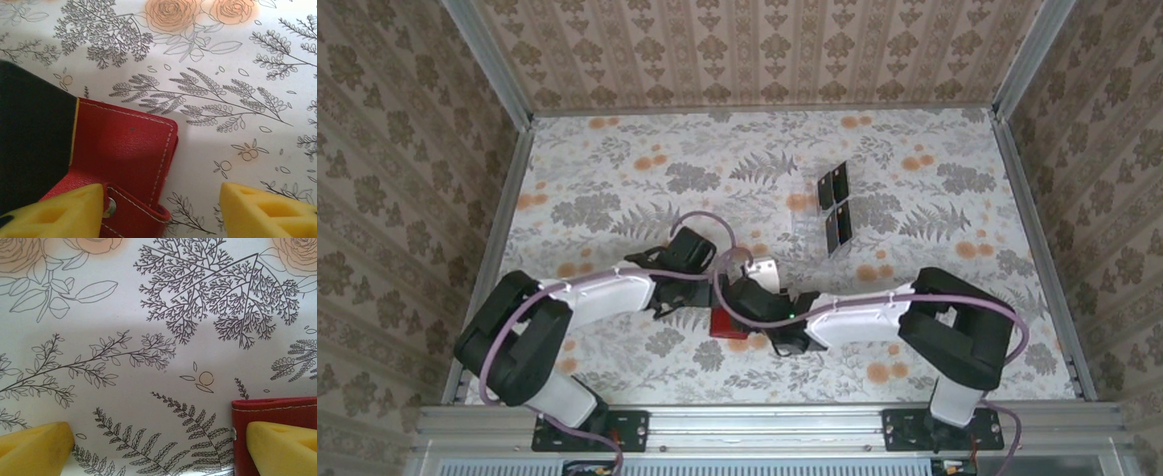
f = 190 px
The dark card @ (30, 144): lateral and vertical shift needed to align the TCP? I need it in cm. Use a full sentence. The sideways and vertical offset from the gripper's axis to the dark card @ (30, 144) is 4.6 centimeters to the left and 3.6 centimeters up.
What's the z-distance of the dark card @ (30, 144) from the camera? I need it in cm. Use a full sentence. The depth of the dark card @ (30, 144) is 6.6 centimeters.
